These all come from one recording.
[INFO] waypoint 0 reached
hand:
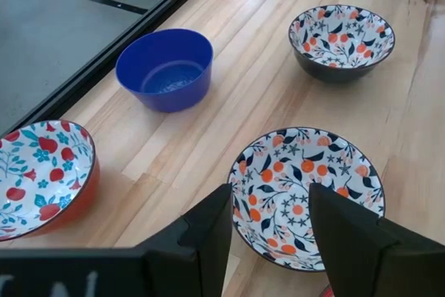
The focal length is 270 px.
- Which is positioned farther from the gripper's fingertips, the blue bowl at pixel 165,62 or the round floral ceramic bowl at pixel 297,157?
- The blue bowl.
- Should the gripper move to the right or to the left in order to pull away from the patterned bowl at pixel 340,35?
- Left.
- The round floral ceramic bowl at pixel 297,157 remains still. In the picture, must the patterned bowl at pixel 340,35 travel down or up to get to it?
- Down.
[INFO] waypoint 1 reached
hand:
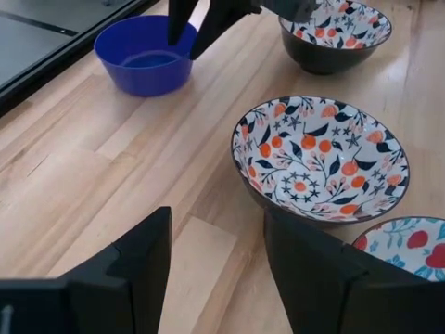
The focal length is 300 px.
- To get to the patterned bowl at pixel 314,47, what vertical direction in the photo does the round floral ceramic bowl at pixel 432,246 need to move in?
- Up.
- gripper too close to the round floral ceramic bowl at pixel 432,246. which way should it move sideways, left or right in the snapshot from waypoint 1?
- Left.
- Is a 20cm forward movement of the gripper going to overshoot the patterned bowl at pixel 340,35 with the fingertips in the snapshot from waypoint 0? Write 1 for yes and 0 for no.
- 0
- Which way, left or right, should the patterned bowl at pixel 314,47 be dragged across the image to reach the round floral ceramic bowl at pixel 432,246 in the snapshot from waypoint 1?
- Right.
